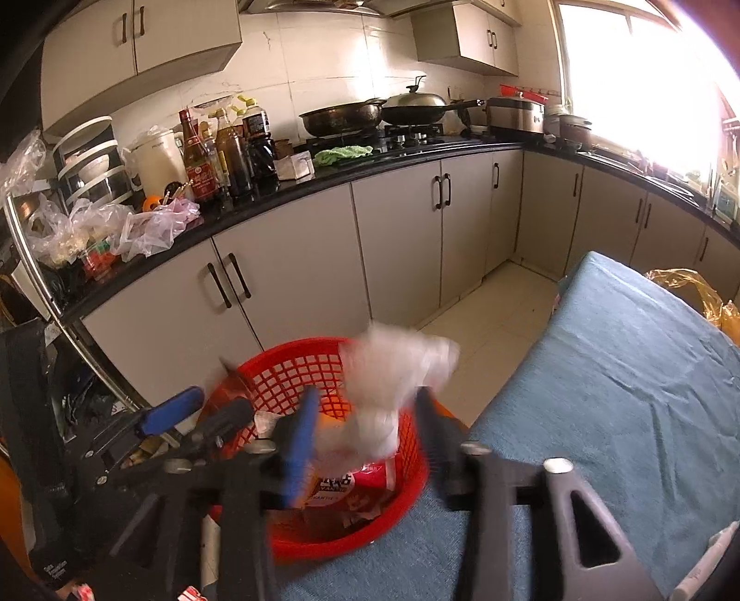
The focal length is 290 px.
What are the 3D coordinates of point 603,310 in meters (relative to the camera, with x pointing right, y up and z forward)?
(0.296, 0.010, 0.257)

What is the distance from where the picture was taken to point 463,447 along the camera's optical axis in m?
0.076

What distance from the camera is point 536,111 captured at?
100.8 cm

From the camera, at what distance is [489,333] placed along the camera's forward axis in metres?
1.219

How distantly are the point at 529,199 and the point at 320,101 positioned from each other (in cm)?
122.2

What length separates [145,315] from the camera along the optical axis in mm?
522

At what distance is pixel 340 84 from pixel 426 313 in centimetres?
117.0

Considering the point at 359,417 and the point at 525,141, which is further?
the point at 525,141

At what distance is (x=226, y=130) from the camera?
0.516 metres

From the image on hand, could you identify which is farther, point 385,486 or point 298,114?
point 298,114

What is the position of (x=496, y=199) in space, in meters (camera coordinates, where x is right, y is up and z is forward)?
(0.655, 0.589, 1.199)

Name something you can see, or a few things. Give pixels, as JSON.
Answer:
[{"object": "blue-covered desk", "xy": [625, 393]}]

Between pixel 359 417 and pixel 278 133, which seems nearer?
pixel 359 417

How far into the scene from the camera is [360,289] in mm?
927

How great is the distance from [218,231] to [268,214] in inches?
4.96

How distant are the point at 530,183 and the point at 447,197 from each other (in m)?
0.728

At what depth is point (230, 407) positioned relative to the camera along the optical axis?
15.5cm

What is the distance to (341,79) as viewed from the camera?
3.180 feet
